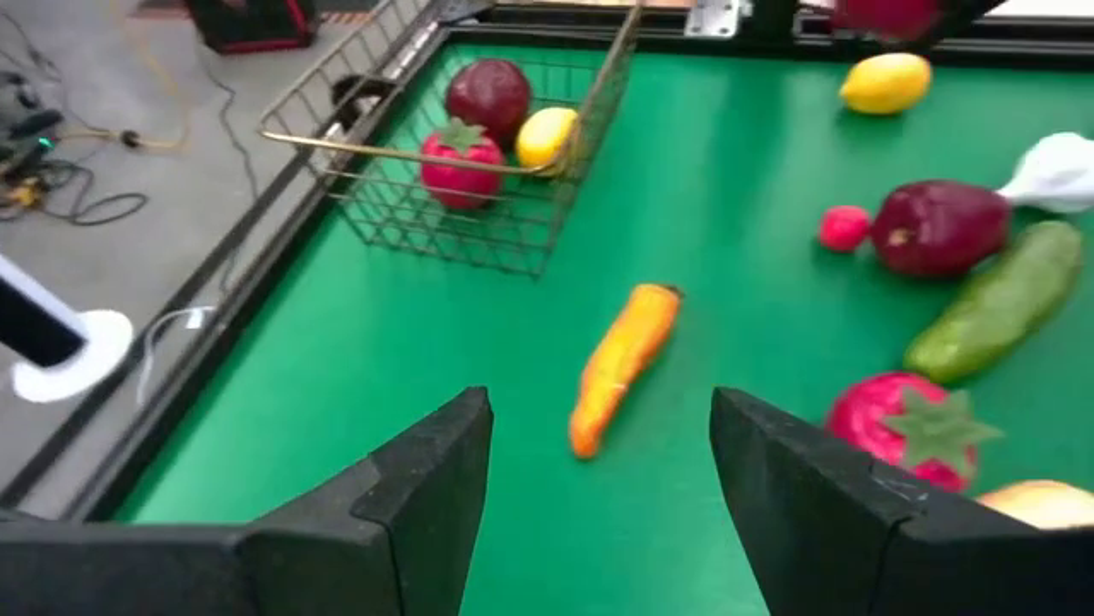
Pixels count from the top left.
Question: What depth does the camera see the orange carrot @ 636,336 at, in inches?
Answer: 13.8 inches

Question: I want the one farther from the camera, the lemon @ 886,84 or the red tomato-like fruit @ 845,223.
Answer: the lemon

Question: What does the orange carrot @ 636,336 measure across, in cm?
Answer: 3.0 centimetres

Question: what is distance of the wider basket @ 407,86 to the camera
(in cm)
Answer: 59.6 centimetres

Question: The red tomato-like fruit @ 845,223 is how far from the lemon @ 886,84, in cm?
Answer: 18.0 centimetres

